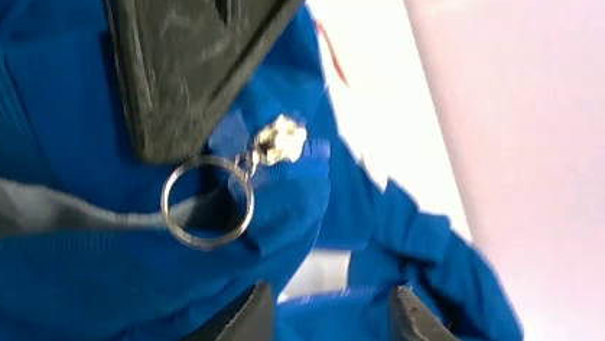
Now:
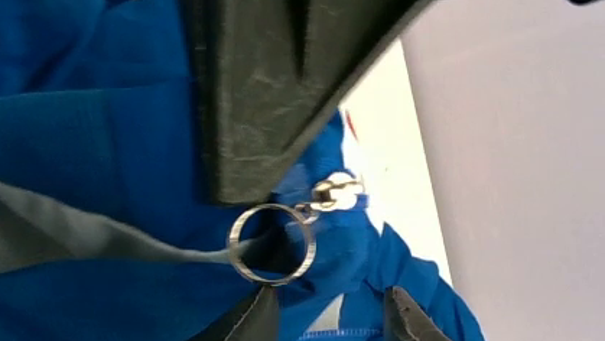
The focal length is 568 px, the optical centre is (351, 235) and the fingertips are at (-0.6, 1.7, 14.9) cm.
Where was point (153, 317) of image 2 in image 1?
[108, 288]
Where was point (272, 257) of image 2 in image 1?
[219, 217]
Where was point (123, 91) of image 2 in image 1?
[21, 46]
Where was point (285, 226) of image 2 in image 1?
[227, 182]
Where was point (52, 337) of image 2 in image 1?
[13, 316]
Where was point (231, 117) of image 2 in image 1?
[147, 65]
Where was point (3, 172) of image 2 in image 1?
out of view
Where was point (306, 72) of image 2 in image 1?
[230, 9]
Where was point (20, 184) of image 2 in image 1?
out of view
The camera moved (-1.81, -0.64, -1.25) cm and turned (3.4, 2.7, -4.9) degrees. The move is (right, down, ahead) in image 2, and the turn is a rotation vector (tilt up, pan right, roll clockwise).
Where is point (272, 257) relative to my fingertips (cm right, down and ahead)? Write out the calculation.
Match in image 1: (219, 217)
Lens distortion: small
Corrected for the turn = (219, 217) rotated by (-3.4, -2.7, 4.9) degrees = (191, 238)
Shift in x = 191 - 272 = -81 px
Pixels from centre = 191 - 351 = -160 px
Depth = (focal length × move right - pixels from centre × move ahead) / shift = (568 × (-1.81) - (-160) × (-1.25)) / (-81) = (-1028.08 - 200) / (-81) = -1228.08 / (-81) = 15.2 cm
Right of the camera = (x - centre x) × depth / focal length = (272 - 351) × 15.2 / 568 = -2.1 cm
Down from the camera = (y - centre y) × depth / focal length = (257 - 235) × 15.2 / 568 = 0.6 cm
From the fingertips = (right, down, depth) - fingertips = (-2.1, 0.6, 15.2) - (-0.6, 1.7, 14.9) = (-1.5, -1.1, 0.3) cm
Would the fingertips close on that exact spot? maybe
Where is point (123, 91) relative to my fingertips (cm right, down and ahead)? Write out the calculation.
Match in image 1: (21, 46)
Lens distortion: small
Corrected for the turn = (21, 46) rotated by (-3.4, -2.7, 4.9) degrees = (7, 49)
Shift in x = 7 - 123 = -116 px
Pixels from centre = 7 - 351 = -344 px
Depth = (focal length × move right - pixels from centre × move ahead) / shift = (568 × (-1.81) - (-344) × (-1.25)) / (-116) = (-1028.08 - 430) / (-116) = -1458.08 / (-116) = 12.6 cm
Right of the camera = (x - centre x) × depth / focal length = (123 - 351) × 12.6 / 568 = -5.1 cm
Down from the camera = (y - centre y) × depth / focal length = (91 - 235) × 12.6 / 568 = -3.2 cm
From the fingertips = (right, down, depth) - fingertips = (-5.1, -3.2, 12.6) - (-0.6, 1.7, 14.9) = (-4.5, -4.9, -2.3) cm
Would the fingertips close on that exact spot? no
